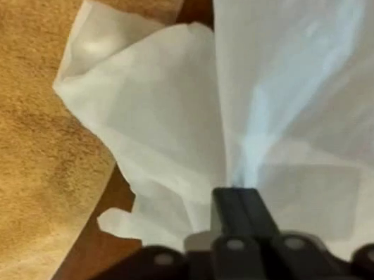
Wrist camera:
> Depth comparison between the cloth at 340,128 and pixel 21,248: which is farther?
pixel 21,248
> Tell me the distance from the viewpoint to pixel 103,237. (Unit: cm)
34
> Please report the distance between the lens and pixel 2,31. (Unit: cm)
23
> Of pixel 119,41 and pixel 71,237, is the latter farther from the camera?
Yes
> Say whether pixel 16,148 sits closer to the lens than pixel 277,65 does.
No
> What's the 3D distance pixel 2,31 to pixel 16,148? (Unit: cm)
7
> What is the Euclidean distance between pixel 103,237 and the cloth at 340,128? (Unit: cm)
20
